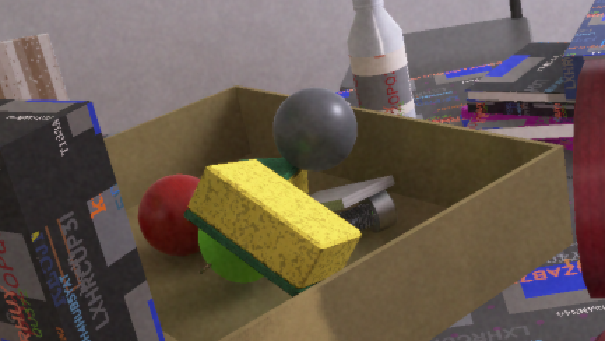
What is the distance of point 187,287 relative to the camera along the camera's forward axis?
2.295ft

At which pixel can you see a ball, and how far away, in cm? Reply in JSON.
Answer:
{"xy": [315, 129], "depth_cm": 69.5}

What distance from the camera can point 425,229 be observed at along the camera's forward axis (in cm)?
55.2

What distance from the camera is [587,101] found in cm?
38.6

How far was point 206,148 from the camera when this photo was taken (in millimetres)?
916

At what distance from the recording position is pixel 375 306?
53.7 centimetres

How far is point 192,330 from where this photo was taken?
2.091ft
